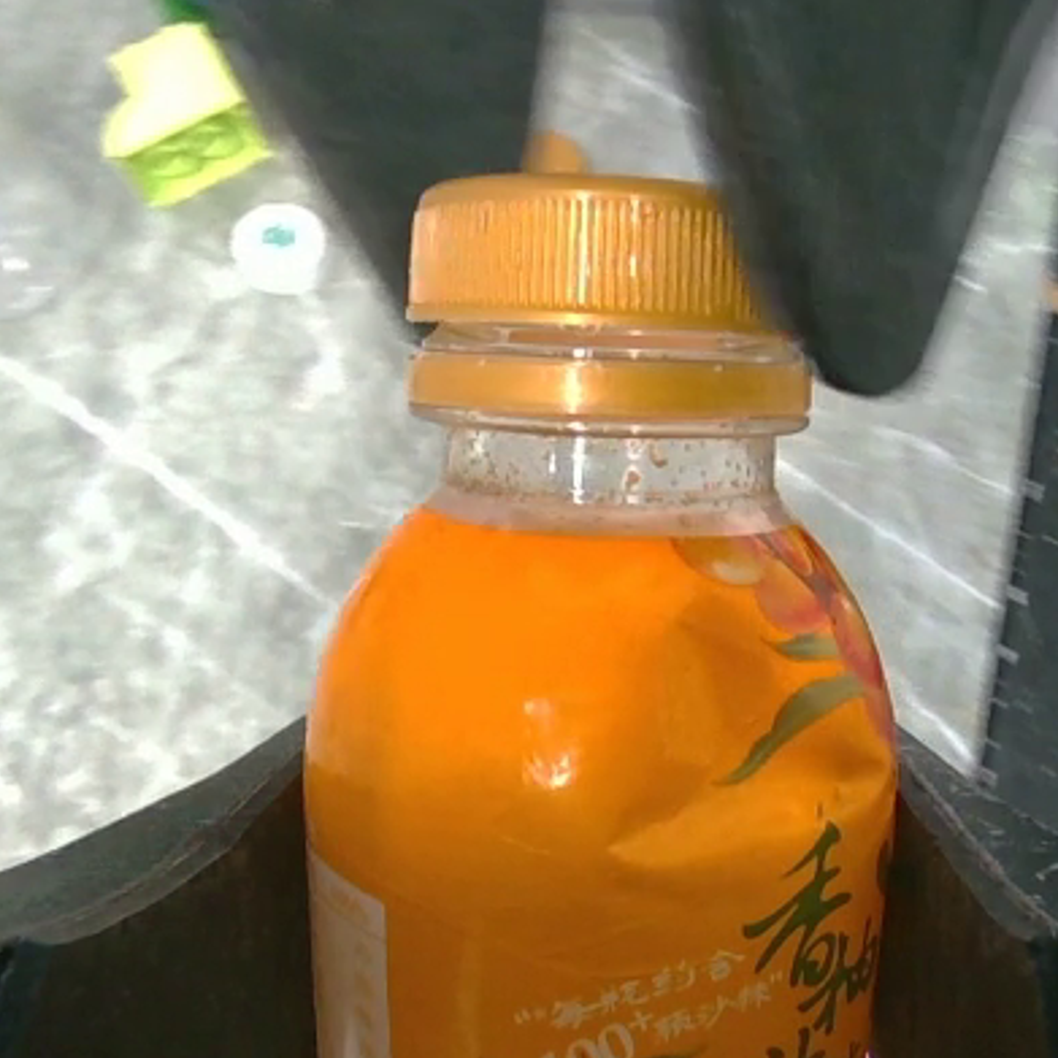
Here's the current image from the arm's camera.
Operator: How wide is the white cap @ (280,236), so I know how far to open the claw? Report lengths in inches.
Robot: 1.3 in
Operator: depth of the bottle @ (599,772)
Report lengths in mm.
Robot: 87 mm
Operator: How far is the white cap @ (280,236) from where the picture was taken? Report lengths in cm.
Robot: 37.8 cm
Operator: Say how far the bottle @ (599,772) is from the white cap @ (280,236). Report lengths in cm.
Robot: 35.0 cm
